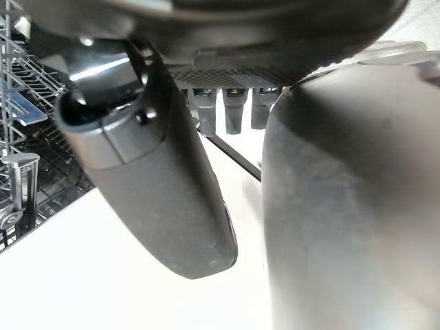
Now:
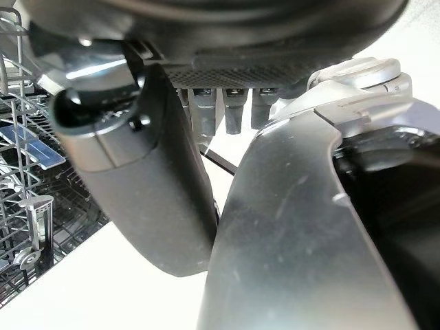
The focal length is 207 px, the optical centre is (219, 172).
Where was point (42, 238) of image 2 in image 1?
[24, 198]
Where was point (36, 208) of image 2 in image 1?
[20, 166]
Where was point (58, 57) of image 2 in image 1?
on the gripper
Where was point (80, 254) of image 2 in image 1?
[69, 216]
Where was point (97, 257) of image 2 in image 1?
[88, 221]
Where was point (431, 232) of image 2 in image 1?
out of view
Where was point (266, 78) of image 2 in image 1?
on the gripper
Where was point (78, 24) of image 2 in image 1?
on the gripper
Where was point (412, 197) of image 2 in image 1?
out of view
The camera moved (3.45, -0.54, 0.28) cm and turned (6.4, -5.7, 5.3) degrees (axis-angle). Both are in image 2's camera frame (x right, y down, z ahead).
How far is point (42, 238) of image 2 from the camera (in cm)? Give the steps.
In image 1: (24, 198)
Lens distortion: small
Corrected for the turn = (24, 198) rotated by (-6.4, 5.7, -5.3) degrees = (60, 235)
Shift in x = 60 - 42 = 18 px
Pixels from centre = 60 - 219 = -159 px
Depth = (focal length · move right - pixels from centre · move ahead) / shift = (207 · 3.45 - (-159) · 0.28) / 18 = (714.15 - (-44.52)) / 18 = 758.67 / 18 = 42.1 cm
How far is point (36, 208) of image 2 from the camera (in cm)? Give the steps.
In image 1: (20, 166)
Lens distortion: small
Corrected for the turn = (20, 166) rotated by (-6.4, 5.7, -5.3) degrees = (56, 205)
Shift in x = 56 - 36 = 20 px
Pixels from centre = 56 - 219 = -163 px
Depth = (focal length · move right - pixels from centre · move ahead) / shift = (207 · 3.45 - (-163) · 0.28) / 20 = (714.15 - (-45.64)) / 20 = 759.79 / 20 = 38.0 cm
